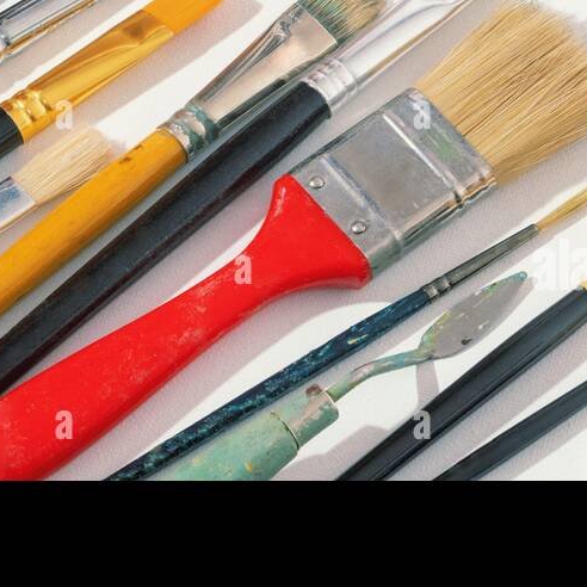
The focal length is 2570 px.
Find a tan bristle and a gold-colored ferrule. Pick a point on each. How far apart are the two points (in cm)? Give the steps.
Tan bristle: at (523, 87), depth ≈ 62.6 cm
Gold-colored ferrule: at (85, 72), depth ≈ 64.3 cm
Gap in the image plane ≈ 10.8 cm
Depth gap = 64.3 - 62.6 = 1.7 cm
Total distance = √(gap in the image plane² + depth gap²) = √(10.8² + 1.7²) = 10.9 cm
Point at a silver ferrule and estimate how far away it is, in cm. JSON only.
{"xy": [395, 178], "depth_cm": 61.0}
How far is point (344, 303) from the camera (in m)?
0.613
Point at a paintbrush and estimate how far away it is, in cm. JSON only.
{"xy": [214, 185], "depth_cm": 61.1}
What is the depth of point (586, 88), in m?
0.632
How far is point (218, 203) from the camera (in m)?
0.612
